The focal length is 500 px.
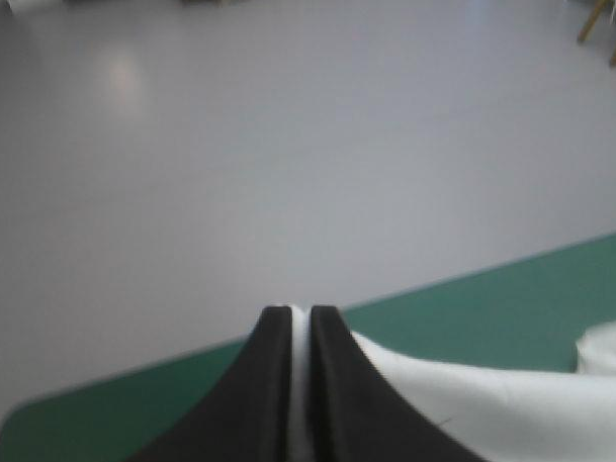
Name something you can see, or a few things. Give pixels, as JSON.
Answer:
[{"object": "T-shirt", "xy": [465, 406]}]

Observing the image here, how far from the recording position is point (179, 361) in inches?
27.43

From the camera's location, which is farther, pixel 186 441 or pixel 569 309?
pixel 569 309

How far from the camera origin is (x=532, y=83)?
3.846ft

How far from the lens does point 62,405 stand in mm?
665

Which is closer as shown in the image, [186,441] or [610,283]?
[186,441]

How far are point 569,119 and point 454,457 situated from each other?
113.8 centimetres

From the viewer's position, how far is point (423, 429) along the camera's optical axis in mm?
71

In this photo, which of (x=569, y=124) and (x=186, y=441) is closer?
(x=186, y=441)

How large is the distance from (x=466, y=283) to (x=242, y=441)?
71.5 cm

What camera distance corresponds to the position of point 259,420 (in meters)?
0.07

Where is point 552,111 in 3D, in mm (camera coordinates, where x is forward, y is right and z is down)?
(1071, 519, -255)

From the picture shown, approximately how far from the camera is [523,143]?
99.5 centimetres

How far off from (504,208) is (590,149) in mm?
254

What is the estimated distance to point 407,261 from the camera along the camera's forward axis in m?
0.79

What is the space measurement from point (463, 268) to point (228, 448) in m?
0.74

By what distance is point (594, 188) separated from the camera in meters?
0.88

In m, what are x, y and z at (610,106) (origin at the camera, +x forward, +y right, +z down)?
(1.064, 0.636, -0.263)
